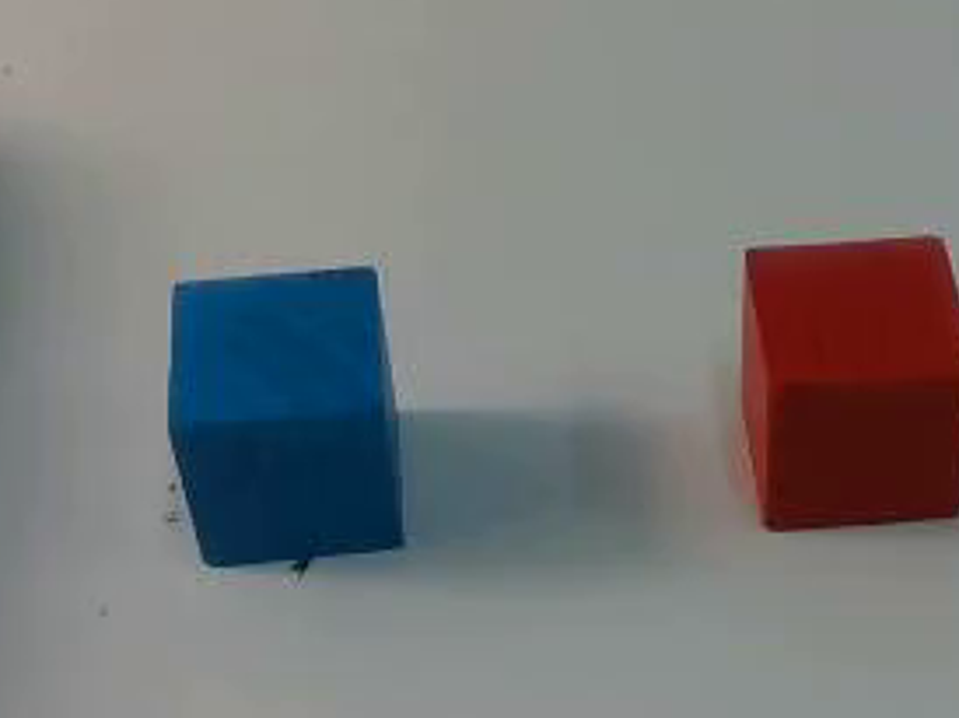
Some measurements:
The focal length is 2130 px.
Measuring how far the red cube @ [862, 376] is from the blue cube @ [278, 401], with the tape's end hooked on the red cube @ [862, 376], which way does the tape run across the photo: left or right? Left.
Consider two statements: the blue cube @ [278, 401] is to the right of the red cube @ [862, 376], and the blue cube @ [278, 401] is to the left of the red cube @ [862, 376]. Which statement holds, the first claim or the second claim? The second claim.
